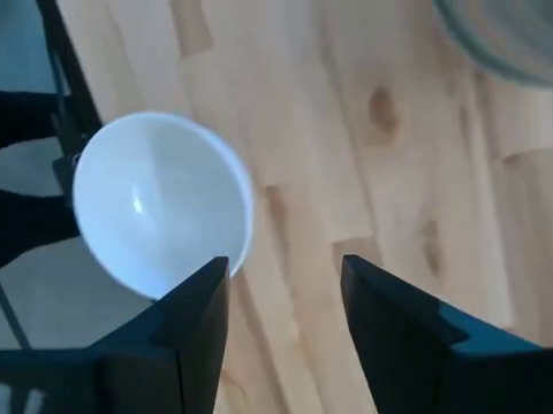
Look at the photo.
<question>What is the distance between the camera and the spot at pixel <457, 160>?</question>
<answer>29.7 cm</answer>
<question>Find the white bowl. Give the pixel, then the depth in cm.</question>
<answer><161, 219>, 33.9 cm</answer>
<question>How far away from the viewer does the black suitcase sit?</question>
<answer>Not in view</answer>
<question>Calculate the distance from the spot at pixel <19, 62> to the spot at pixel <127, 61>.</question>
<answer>109.2 cm</answer>
